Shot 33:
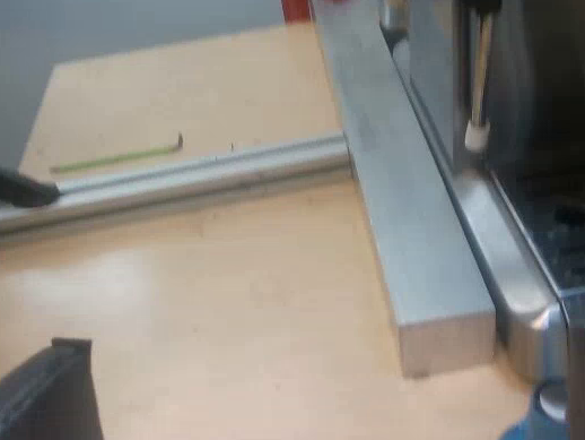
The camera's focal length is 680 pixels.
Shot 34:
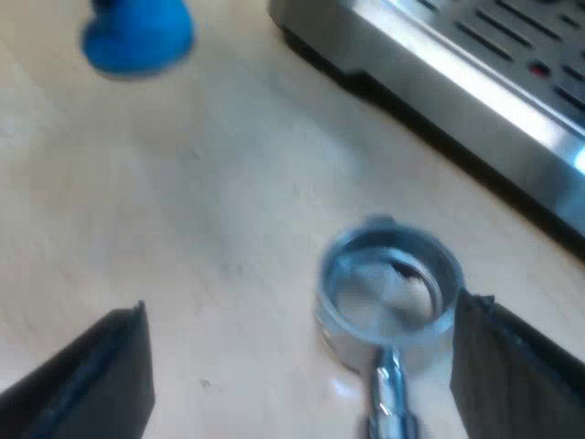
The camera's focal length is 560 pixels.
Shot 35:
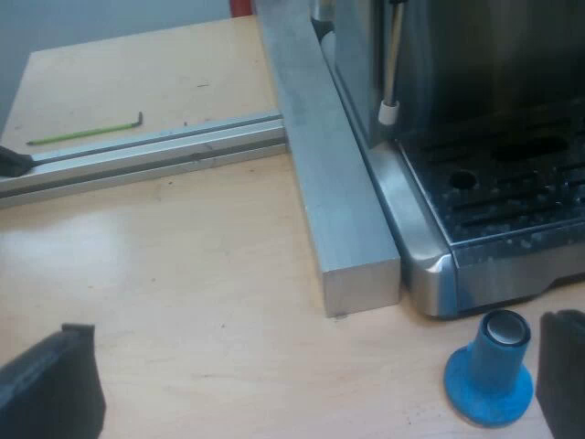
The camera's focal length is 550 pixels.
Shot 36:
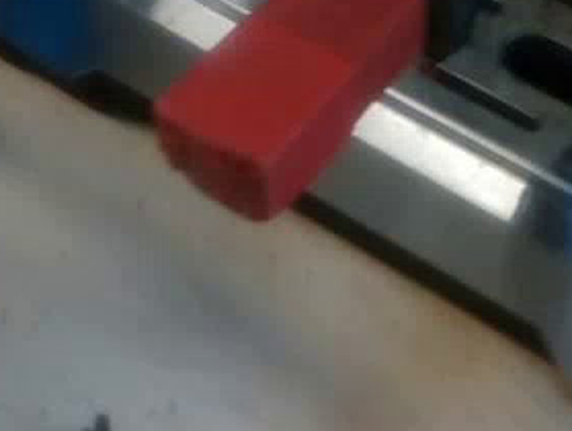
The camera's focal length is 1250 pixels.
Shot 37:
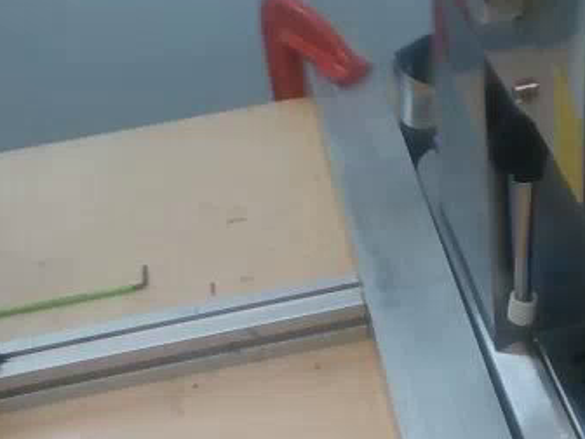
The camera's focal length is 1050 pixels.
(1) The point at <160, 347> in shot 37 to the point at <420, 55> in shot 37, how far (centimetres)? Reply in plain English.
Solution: The point at <160, 347> in shot 37 and the point at <420, 55> in shot 37 sit about 26.0 cm from each other.
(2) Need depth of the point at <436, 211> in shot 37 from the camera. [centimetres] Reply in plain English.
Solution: Measured from the camera, the point at <436, 211> in shot 37 is 63.0 cm away.
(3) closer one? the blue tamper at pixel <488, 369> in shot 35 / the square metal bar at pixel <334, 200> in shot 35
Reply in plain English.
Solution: Between the blue tamper at pixel <488, 369> in shot 35 and the square metal bar at pixel <334, 200> in shot 35, the one closer to the camera is the blue tamper.
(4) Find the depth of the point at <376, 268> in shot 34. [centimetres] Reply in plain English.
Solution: Looking through the camera, the point at <376, 268> in shot 34 is about 26.1 cm away.
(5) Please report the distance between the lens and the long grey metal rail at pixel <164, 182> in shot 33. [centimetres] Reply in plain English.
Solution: From where the picture was taken, the long grey metal rail at pixel <164, 182> in shot 33 is about 50.8 cm away.
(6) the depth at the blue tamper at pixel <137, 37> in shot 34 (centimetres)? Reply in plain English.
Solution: The range from the camera to the blue tamper at pixel <137, 37> in shot 34 is 23.8 cm.
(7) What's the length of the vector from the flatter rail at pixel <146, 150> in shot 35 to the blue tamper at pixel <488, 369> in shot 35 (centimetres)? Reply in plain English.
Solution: The 3D distance between the flatter rail at pixel <146, 150> in shot 35 and the blue tamper at pixel <488, 369> in shot 35 comes to 32.9 cm.
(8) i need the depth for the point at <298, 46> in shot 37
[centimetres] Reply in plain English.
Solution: The point at <298, 46> in shot 37 sits 78.8 cm from the camera.
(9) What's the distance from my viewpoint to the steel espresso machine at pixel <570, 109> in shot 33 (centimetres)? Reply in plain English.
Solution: The range from the camera to the steel espresso machine at pixel <570, 109> in shot 33 is 40.0 cm.
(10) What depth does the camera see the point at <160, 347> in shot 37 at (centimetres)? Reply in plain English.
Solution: The depth of the point at <160, 347> in shot 37 is 61.1 cm.
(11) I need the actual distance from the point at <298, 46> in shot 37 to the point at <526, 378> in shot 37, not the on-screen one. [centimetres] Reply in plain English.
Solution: From the point at <298, 46> in shot 37 to the point at <526, 378> in shot 37 it is 35.7 cm.
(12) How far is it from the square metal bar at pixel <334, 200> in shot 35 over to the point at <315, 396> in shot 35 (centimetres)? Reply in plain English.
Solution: In the real scene, the square metal bar at pixel <334, 200> in shot 35 and the point at <315, 396> in shot 35 are separated by 13.2 cm, point to point.
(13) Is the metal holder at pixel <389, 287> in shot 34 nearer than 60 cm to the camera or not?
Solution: Yep
